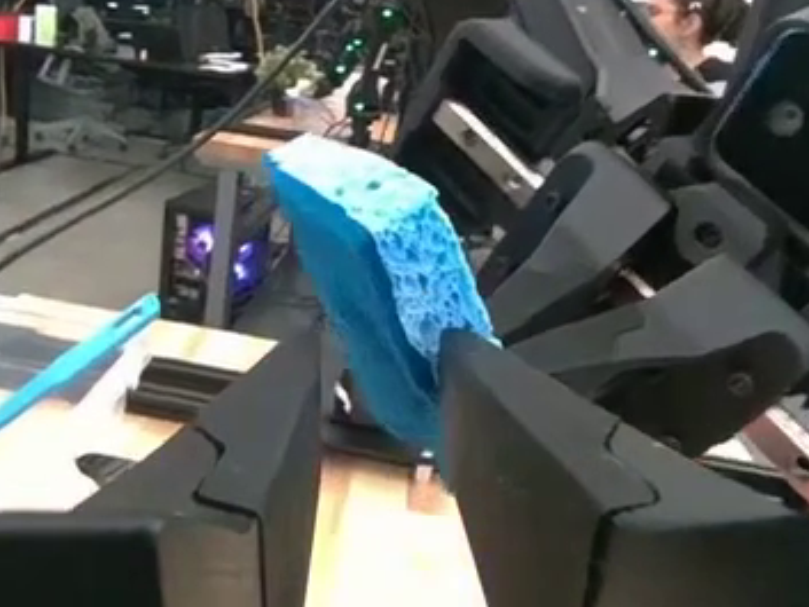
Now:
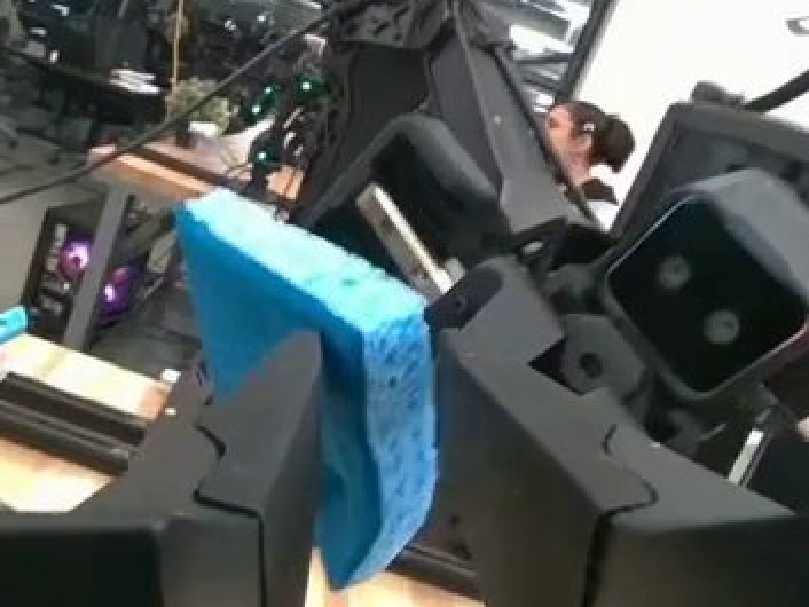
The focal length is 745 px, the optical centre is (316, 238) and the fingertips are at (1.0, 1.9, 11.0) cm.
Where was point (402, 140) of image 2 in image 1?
[466, 46]
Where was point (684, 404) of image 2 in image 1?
out of view
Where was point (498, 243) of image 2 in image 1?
[599, 137]
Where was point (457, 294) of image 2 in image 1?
[548, 190]
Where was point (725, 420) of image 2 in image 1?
out of view
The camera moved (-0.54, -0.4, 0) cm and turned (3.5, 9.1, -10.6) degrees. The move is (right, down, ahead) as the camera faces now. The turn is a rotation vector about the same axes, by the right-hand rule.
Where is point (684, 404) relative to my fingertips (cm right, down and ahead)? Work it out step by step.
Match in image 1: out of view, so can't triangulate
Depth by eye ≈ 19.5 cm
Right of the camera = (x − centre x) × depth ÷ focal length = (684 − 316) × 19.5 ÷ 745 = 9.6 cm
Down from the camera = (y − centre y) × depth ÷ focal length = (404 − 238) × 19.5 ÷ 745 = 4.3 cm
From the fingertips = (right, down, depth) − fingertips = (9.6, 4.3, 19.5) − (1.0, 1.9, 11.0) = (8.6, 2.4, 8.5) cm
Between the fingers? no
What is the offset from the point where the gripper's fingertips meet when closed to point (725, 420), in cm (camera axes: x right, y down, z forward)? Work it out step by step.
Match in image 1: out of view, so can't triangulate
Depth by eye ≈ 19.0 cm
Right of the camera = (x − centre x) × depth ÷ focal length = (725 − 316) × 19.0 ÷ 745 = 10.4 cm
Down from the camera = (y − centre y) × depth ÷ focal length = (420 − 238) × 19.0 ÷ 745 = 4.6 cm
From the fingertips = (right, down, depth) − fingertips = (10.4, 4.6, 19.0) − (1.0, 1.9, 11.0) = (9.4, 2.7, 8.0) cm
Between the fingers? no
